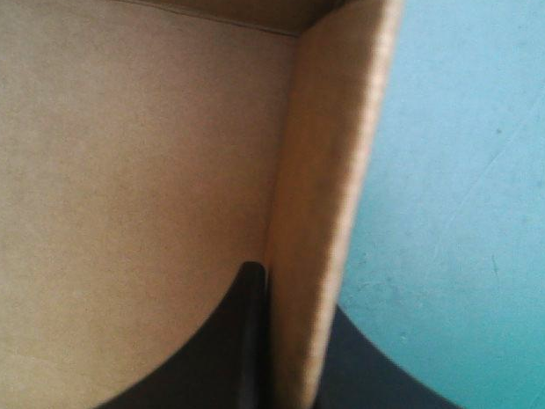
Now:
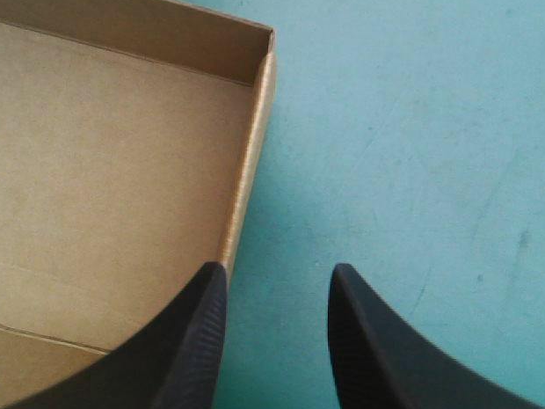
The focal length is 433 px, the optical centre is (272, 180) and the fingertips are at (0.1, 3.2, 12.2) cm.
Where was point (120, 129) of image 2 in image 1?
[76, 123]
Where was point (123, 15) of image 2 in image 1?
out of view
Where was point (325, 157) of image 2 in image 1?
[424, 177]
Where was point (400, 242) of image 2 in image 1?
[530, 303]
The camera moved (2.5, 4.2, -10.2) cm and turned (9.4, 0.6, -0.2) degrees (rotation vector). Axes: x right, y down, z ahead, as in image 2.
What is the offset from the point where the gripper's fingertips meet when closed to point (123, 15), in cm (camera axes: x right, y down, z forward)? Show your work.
In image 1: out of view, so can't triangulate
Depth by eye ≈ 21.2 cm
Right of the camera = (x − centre x) × depth / focal length = (123 − 272) × 21.2 / 433 = -7.3 cm
Down from the camera = (y − centre y) × depth / focal length = (15 − 180) × 21.2 / 433 = -8.1 cm
Offset = (right, down, depth) − fingertips = (-7.3, -8.1, 21.2) − (0.1, 3.2, 12.2) = (-7.4, -11.3, 9.0) cm
Would the fingertips close on that exact spot? no
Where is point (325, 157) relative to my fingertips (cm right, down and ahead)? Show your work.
In image 1: (424, 177)
Lens distortion: small
Without the rotation = (424, 177) rotated by (-9.4, -0.6, 0.2) degrees = (421, 249)
Disparity in x = 421 − 325 = 96 px
Pixels from centre = 421 − 272 = 149 px
Depth = (focal length × move right − pixels from centre × move ahead) / disparity = (433 × 2.5 − 149 × (-10.2)) / 96 = (1082.5 − (-1519.8)) / 96 = 2602.3 / 96 = 27.1 cm
Right of the camera = (x − centre x) × depth / focal length = (325 − 272) × 27.1 / 433 = 3.3 cm
Down from the camera = (y − centre y) × depth / focal length = (157 − 180) × 27.1 / 433 = -1.4 cm
Offset = (right, down, depth) − fingertips = (3.3, -1.4, 27.1) − (0.1, 3.2, 12.2) = (3.2, -4.6, 14.9) cm
Would the fingertips close on that exact spot? no
